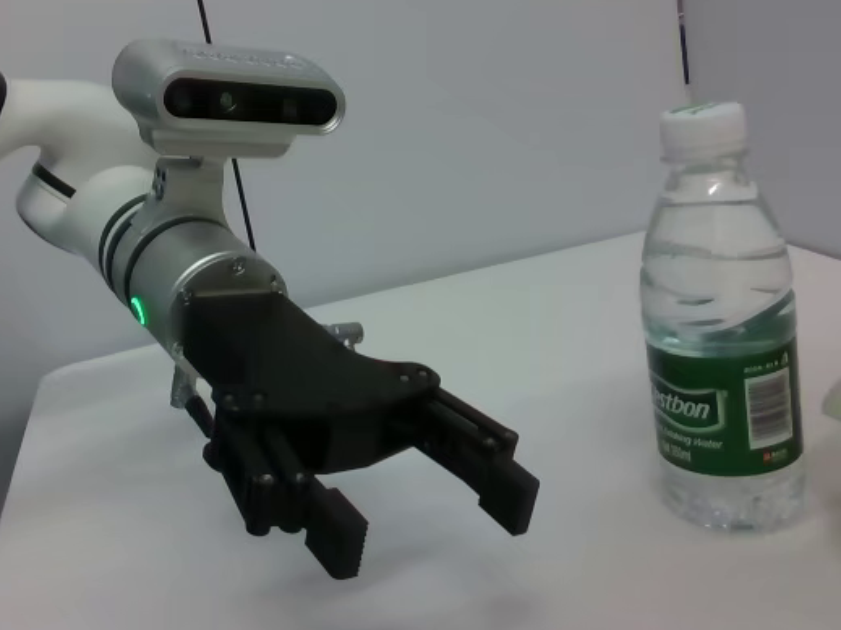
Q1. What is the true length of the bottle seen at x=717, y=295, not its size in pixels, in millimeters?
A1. Approx. 177 mm.

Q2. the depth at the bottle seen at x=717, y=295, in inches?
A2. Approx. 15.5 in.

